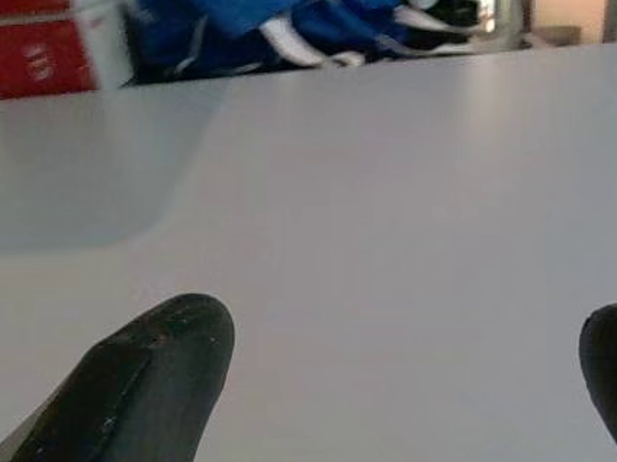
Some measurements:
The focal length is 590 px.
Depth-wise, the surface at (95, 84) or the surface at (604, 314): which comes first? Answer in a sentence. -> Between the surface at (95, 84) and the surface at (604, 314), the lens is nearest to the surface at (604, 314).
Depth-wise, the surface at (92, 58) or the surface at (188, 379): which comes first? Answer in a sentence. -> Between the surface at (92, 58) and the surface at (188, 379), the lens is nearest to the surface at (188, 379).
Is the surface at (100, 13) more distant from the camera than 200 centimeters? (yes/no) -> no
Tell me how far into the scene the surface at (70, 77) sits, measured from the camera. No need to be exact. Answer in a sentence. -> Looking through the camera, the surface at (70, 77) is about 82 centimeters away.
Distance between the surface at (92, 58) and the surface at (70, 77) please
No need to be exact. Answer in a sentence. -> The straight-line distance between the surface at (92, 58) and the surface at (70, 77) is 4 centimeters.
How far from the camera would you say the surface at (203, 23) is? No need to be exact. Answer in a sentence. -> Along the camera's viewing axis, the surface at (203, 23) is 87 centimeters out.
